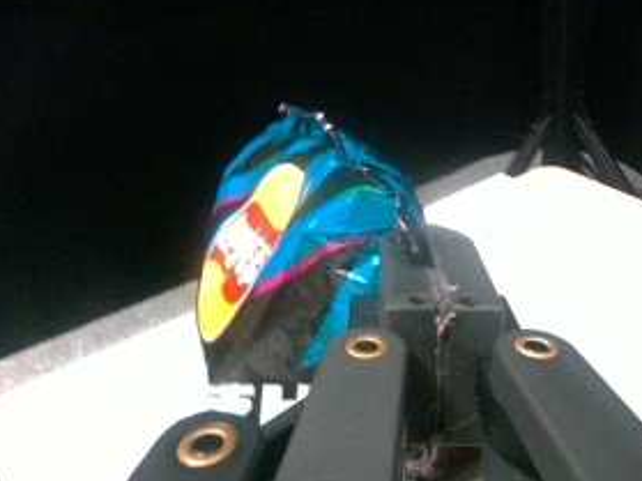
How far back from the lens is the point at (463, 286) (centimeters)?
8
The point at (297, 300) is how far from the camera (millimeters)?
124
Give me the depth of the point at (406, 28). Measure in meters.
1.13
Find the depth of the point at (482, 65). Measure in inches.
49
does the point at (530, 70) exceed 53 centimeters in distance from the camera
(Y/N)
Y
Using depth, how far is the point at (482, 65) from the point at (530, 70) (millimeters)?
171
